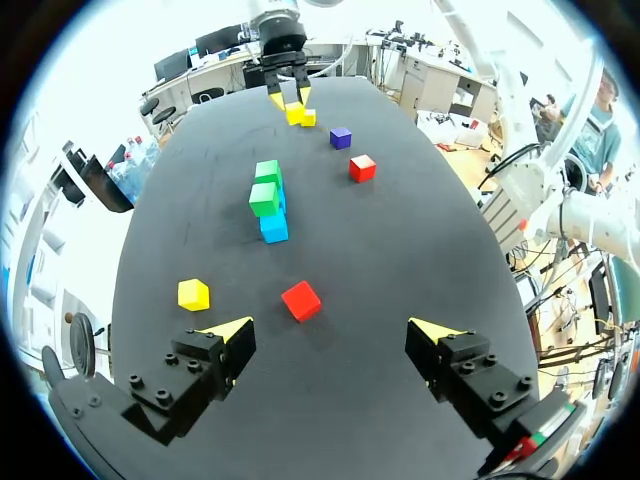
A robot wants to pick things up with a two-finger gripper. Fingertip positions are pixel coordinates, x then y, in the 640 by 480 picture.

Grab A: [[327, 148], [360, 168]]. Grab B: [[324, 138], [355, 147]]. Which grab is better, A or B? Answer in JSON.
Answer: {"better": "B", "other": "misses"}

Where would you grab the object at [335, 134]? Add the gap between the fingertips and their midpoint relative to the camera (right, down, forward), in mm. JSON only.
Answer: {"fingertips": [[325, 134], [356, 150]], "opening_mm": 78, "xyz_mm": [20, -196, 369]}

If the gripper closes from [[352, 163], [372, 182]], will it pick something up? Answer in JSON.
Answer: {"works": true}

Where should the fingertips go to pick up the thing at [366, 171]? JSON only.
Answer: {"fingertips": [[349, 187], [382, 167]]}

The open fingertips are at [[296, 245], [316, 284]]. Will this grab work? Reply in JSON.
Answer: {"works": false, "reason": "finger_hits_object"}

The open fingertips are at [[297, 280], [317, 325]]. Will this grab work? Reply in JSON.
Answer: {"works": true}

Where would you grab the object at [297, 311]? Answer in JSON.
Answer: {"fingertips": [[283, 317], [322, 291]]}

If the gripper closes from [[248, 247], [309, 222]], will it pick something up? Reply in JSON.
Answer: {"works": false, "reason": "misses"}

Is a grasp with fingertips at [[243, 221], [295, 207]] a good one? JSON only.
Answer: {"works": true}

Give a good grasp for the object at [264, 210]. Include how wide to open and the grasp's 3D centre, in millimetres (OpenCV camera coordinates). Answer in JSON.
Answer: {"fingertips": [[248, 218], [291, 209]], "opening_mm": 58, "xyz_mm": [-76, -39, 256]}

